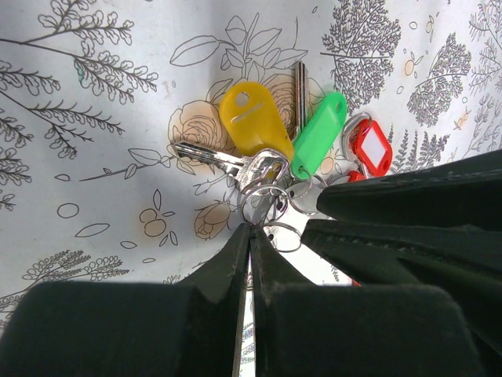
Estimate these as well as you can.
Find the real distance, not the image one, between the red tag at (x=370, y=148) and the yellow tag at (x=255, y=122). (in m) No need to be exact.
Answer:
0.09 m
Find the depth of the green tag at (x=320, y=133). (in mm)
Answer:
150 mm
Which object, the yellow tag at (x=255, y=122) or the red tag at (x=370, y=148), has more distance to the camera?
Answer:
the red tag
